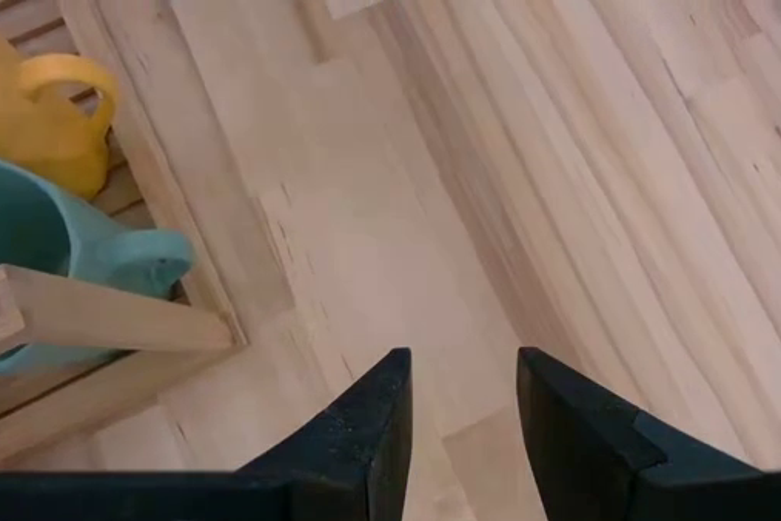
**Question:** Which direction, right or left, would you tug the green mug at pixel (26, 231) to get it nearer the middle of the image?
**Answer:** right

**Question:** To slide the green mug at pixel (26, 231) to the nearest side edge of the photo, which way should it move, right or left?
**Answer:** left

